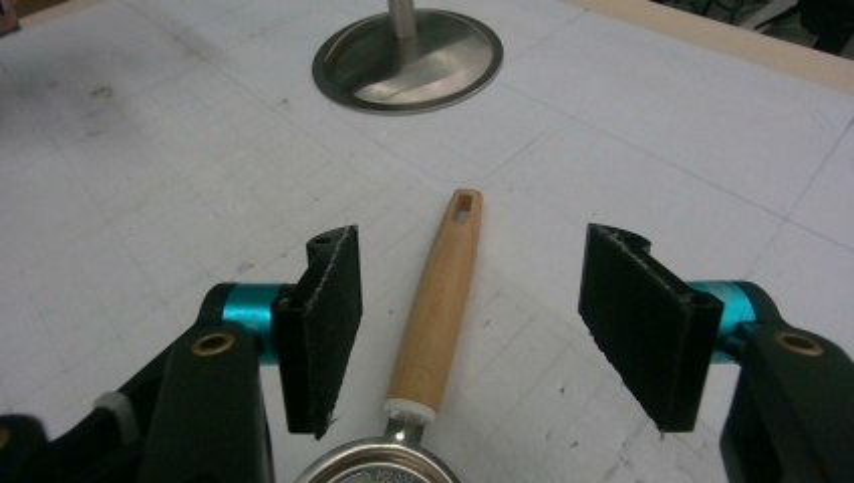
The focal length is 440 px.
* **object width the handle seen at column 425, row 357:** 2 cm
